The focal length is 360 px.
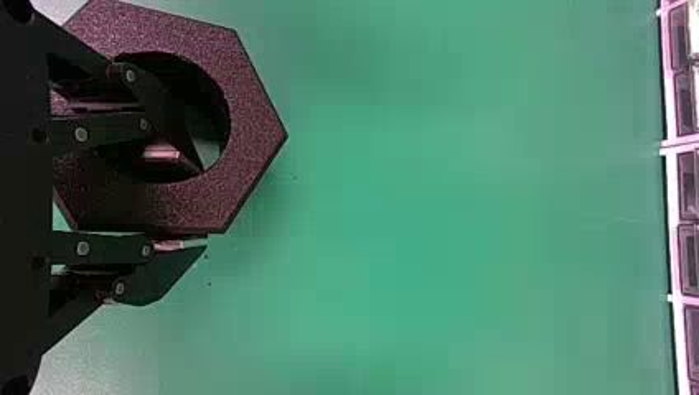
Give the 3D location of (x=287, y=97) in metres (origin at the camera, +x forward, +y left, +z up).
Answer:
(0.266, 0.047, 0.077)

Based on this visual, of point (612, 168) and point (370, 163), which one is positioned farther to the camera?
point (612, 168)

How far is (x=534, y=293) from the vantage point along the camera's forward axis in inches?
12.50

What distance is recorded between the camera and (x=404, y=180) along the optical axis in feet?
0.955

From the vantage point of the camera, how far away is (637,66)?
1.246ft

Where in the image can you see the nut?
[254,124]

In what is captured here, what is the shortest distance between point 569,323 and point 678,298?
144mm

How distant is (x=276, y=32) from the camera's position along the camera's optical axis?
0.882 feet

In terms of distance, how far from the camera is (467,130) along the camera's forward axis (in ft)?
1.023

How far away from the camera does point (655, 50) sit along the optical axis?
1.292ft

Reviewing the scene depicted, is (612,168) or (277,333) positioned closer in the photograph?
(277,333)

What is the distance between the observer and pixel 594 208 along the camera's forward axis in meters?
0.346

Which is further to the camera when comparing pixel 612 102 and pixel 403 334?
pixel 612 102

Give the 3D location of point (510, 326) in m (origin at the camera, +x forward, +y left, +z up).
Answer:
(0.307, -0.138, -0.110)

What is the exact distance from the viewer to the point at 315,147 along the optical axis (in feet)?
0.893

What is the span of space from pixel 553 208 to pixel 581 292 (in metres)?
0.084

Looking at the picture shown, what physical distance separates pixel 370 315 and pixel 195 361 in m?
0.125

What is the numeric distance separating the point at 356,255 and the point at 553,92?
250 mm
